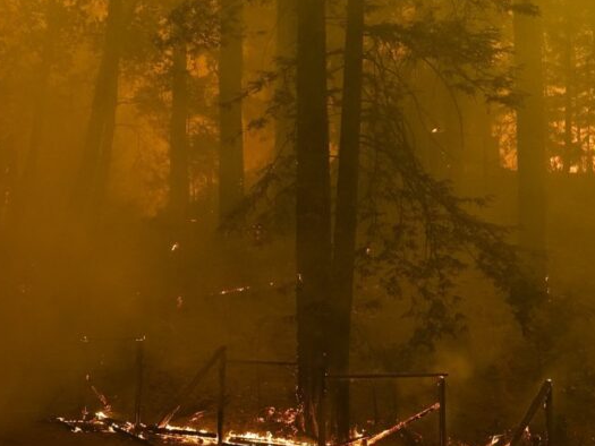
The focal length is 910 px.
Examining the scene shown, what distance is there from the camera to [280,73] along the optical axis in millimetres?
15452

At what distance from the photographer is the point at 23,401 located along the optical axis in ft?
53.6

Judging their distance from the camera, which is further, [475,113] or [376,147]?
[475,113]

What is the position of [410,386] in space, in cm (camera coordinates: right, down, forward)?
(216, 315, 1783)

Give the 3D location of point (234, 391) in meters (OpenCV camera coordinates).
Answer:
(-1.15, 3.05, 16.52)

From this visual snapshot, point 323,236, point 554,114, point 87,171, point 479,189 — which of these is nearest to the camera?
point 323,236

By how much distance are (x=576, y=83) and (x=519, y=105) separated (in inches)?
847

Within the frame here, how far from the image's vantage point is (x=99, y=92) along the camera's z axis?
2265cm

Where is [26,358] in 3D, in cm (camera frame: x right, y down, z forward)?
(-568, 284, 1873)

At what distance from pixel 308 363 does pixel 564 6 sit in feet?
65.9

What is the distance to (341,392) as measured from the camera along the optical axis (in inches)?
537

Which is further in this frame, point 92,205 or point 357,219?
point 92,205

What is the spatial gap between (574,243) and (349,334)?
13.1 meters

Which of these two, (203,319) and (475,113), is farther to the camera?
(475,113)

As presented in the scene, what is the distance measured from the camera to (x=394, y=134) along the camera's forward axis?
1553 centimetres

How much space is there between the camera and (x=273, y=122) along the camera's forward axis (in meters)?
29.9

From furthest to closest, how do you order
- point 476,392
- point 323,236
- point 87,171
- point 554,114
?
point 554,114
point 87,171
point 476,392
point 323,236

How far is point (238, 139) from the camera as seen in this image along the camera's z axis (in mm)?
25695

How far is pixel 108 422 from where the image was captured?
14.0 metres

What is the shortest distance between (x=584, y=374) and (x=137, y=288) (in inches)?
403

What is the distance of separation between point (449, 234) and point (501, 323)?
235 inches

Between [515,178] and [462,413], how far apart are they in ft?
50.7

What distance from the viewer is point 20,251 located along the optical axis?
23.1 meters
